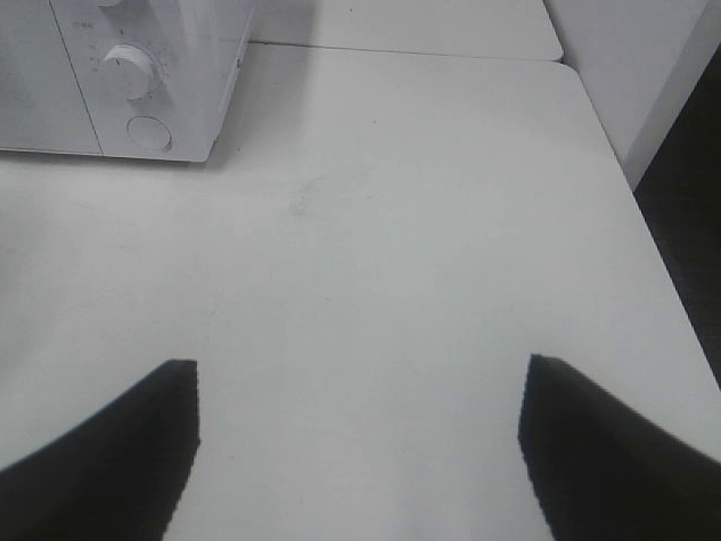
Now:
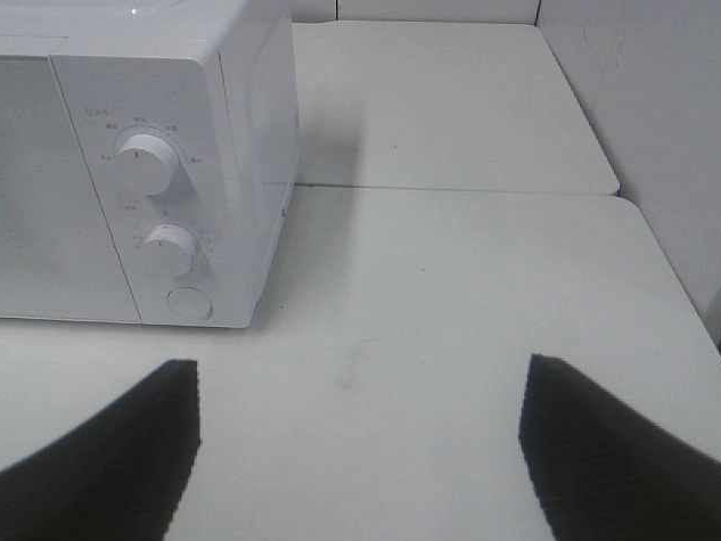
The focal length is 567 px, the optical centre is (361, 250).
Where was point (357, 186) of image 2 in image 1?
[311, 45]
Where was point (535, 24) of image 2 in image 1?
out of view
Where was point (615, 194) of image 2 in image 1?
[559, 60]
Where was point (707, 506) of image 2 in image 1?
on the gripper
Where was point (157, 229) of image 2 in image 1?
[114, 49]
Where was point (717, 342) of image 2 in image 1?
[633, 189]
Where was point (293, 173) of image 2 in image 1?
[247, 26]
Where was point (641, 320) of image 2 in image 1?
[568, 165]
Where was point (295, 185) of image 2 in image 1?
[250, 40]
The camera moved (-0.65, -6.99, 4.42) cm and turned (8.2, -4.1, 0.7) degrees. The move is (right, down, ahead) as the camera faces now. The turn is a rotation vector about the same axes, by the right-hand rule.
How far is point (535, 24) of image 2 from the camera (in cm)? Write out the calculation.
Same point in image 1: out of view, so can't triangulate
Estimated depth ~ 111.0 cm
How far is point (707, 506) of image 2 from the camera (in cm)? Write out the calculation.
Same point in image 1: it moves with the camera, so can't triangulate
Estimated depth ~ 6.7 cm
